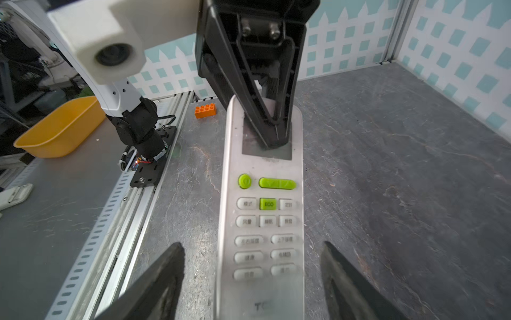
**Question:** am I lined up on the long white plastic remote control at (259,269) to within 3 cm
(yes/no)
**Answer:** Yes.

